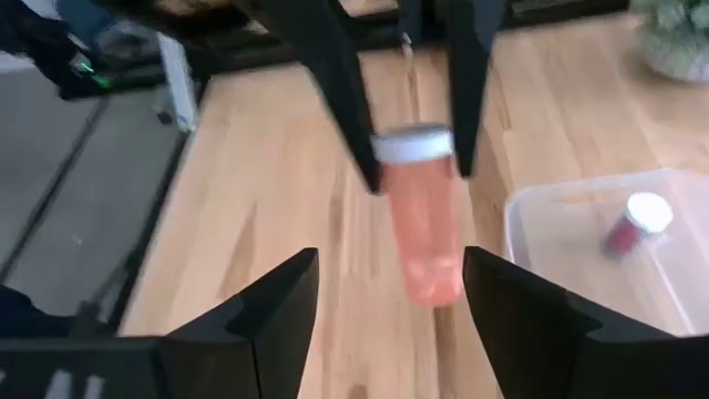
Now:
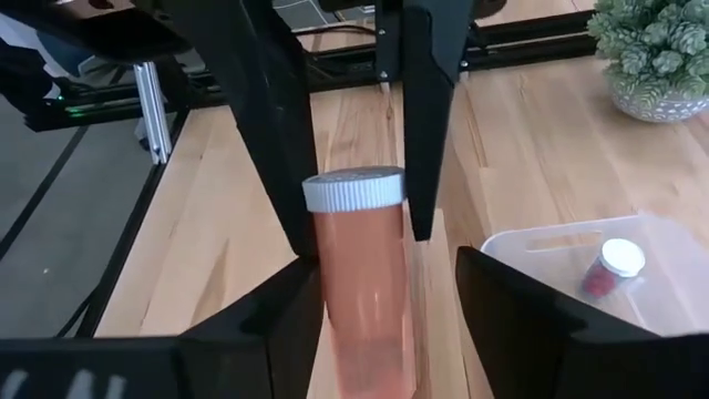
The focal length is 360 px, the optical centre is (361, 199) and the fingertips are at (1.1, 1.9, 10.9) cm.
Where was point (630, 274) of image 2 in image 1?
[657, 229]
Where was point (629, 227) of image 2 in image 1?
[656, 181]
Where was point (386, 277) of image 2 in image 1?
[438, 208]
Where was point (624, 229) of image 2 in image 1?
[650, 183]
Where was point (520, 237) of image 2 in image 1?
[543, 193]
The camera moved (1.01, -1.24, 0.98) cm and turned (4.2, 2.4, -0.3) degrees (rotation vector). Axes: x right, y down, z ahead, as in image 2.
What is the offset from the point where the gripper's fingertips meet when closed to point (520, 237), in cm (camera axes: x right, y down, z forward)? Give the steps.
In image 1: (543, 193)
Lens distortion: small
With the camera's turn undone = (543, 193) rotated by (-4.2, -2.4, 0.3) degrees = (525, 220)
Disparity in y = 220 - 237 = -17 px
Pixels from centre = 220 - 199 = 21 px
Depth = (focal length * move down - pixels from centre * move ahead) / disparity = (360 * (-1.24) - 21 * 0.98) / (-17) = (-446.4 - 20.58) / (-17) = -466.98 / (-17) = 27.5 cm
Right of the camera = (x - centre x) * depth / focal length = (520 - 361) * 27.5 / 360 = 12.1 cm
Down from the camera = (y - centre y) * depth / focal length = (237 - 199) * 27.5 / 360 = 2.9 cm
Offset = (right, down, depth) - fingertips = (12.1, 2.9, 27.5) - (1.1, 1.9, 10.9) = (11.0, 1.0, 16.6) cm
If I closed now, would that point be between the fingertips? no
